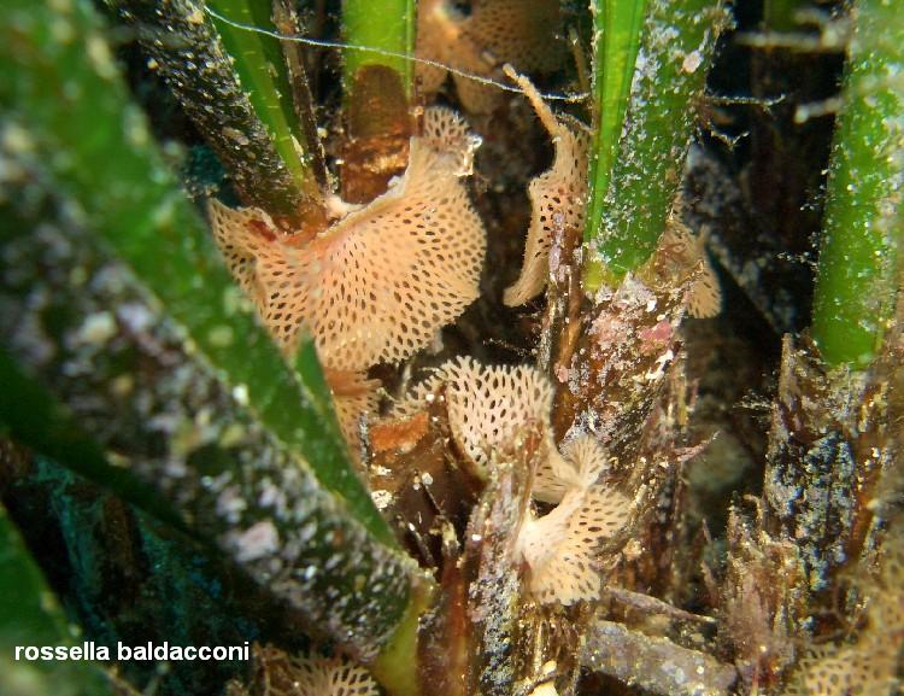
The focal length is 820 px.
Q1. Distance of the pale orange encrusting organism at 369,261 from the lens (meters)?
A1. Around 0.087 meters

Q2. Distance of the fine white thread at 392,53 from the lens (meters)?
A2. Around 0.088 meters

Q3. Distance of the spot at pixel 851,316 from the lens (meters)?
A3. Around 0.088 meters

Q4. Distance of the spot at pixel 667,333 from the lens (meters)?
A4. Around 0.088 meters

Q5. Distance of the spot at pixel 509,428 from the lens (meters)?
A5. Around 0.079 meters

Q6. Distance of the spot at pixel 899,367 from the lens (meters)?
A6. Around 0.088 meters

